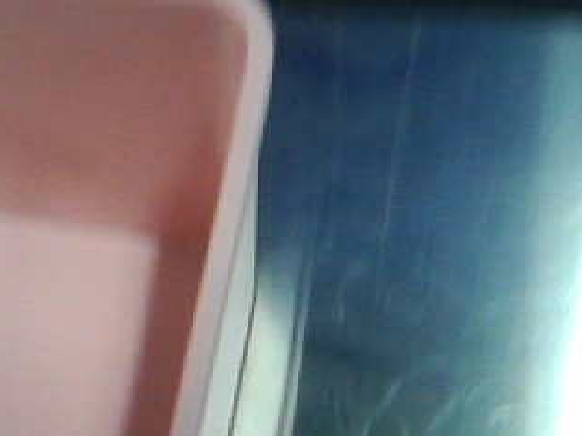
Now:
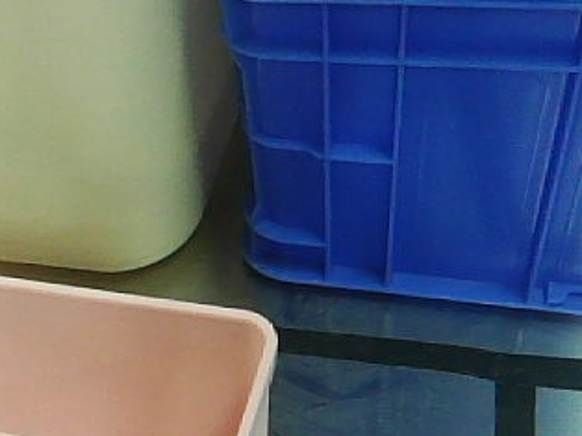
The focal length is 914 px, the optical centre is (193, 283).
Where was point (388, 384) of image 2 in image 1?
[446, 54]
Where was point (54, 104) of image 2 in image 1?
out of view
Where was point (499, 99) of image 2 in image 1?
out of view
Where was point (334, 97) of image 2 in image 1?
out of view
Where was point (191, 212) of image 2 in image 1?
out of view
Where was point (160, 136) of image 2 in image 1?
out of view
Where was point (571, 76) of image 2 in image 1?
out of view
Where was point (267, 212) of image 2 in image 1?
out of view
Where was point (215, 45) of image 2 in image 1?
out of view
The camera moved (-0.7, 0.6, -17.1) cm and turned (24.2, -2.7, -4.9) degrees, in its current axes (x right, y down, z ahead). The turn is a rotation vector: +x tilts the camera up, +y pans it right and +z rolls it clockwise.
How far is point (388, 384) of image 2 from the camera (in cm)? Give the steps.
In image 1: (446, 54)
Lens distortion: small
With the camera's turn undone = (446, 54) rotated by (-24.2, 2.7, 4.9) degrees = (493, 470)
Disparity in x = 493 - 388 = 105 px
Pixels from centre = 493 - 193 = 300 px
Depth = (focal length * move right - pixels from centre * move ahead) / disparity = (914 * (-0.7) - 300 * (-17.1)) / 105 = (-639.8 - (-5130)) / 105 = 4490.2 / 105 = 42.8 cm
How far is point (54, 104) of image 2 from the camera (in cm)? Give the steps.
In image 1: out of view, so can't triangulate
Estimated depth ≈ 39.2 cm
